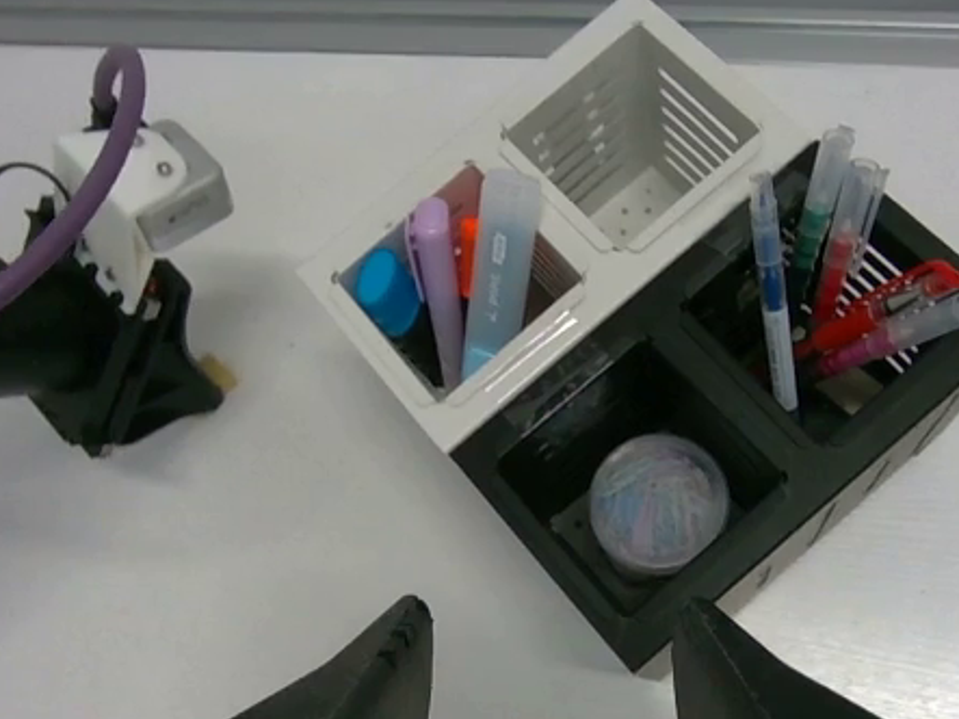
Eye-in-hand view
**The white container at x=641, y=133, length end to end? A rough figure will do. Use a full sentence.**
The actual length of the white container at x=641, y=133 is close to 19 cm.

